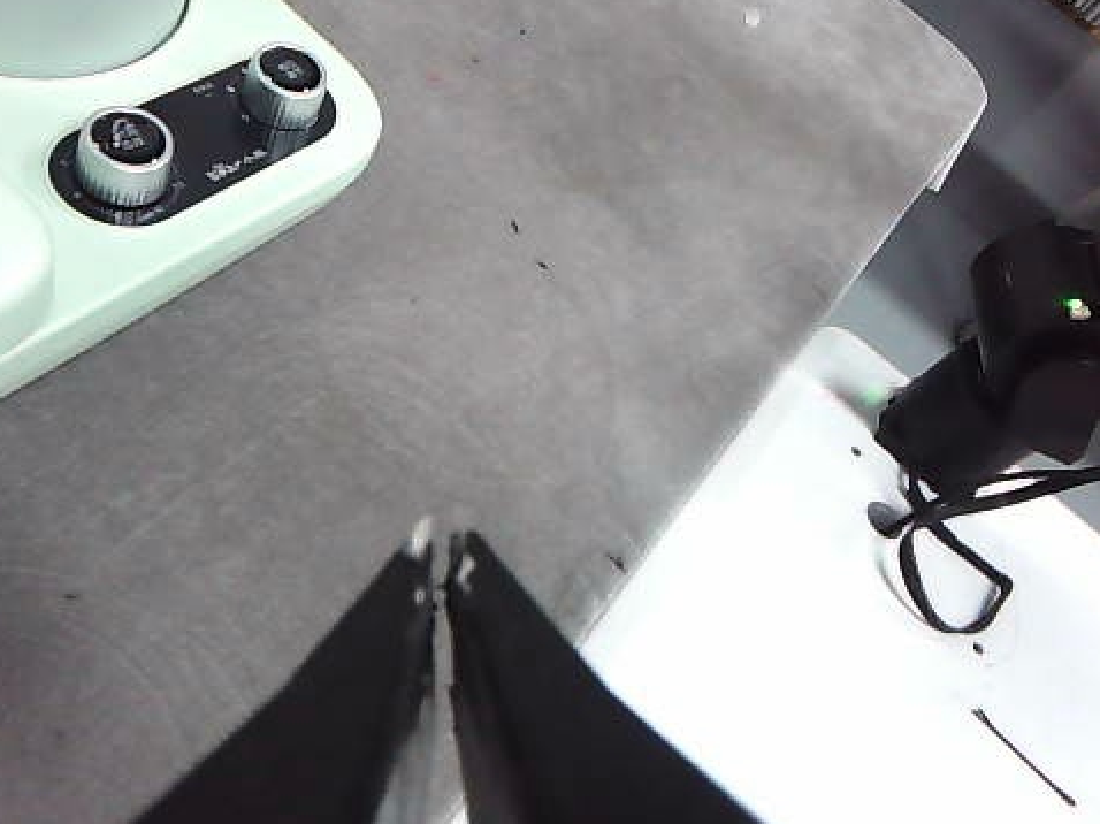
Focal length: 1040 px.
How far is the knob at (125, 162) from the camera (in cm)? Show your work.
Actual size ~ 3.7 cm
Edges: (125, 109), (125, 206)
Size in pixels = 206 - 109 = 97 px
Depth = focal length * actual size / size in pixels = 1040 * 3.7 / 97 = 39.7 cm
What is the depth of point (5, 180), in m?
0.341
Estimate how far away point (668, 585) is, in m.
0.445
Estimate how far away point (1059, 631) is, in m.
0.503
